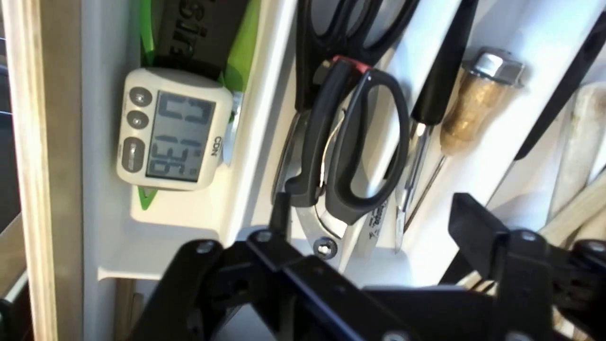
[request] Q: distance between the surface at (x=587, y=285) and the surface at (x=283, y=29) (m)? Leave out the unit.
[reply] 0.175
[request] the camera and the surface at (x=131, y=242) less than 0.18m apart? True or false?
[reply] false
[request] What's the z-distance of the surface at (x=487, y=312) from the camera (m)? Leave out the unit.
[reply] 0.087
[request] What is the Euclidean distance between the surface at (x=125, y=291) and the surface at (x=487, y=312) (m)? Leave out the unit.
[reply] 0.298
[request] Any idea how far the surface at (x=313, y=291) is from the surface at (x=131, y=242) (m)? Leave out the unit.
[reply] 0.231
[request] How much farther off is the surface at (x=125, y=291) than the surface at (x=215, y=17) (m)? Leave out the unit.
[reply] 0.093
[request] Which lies at the greater depth: the surface at (x=313, y=291) or the surface at (x=587, y=285)?
[reply] surface at (x=587, y=285)
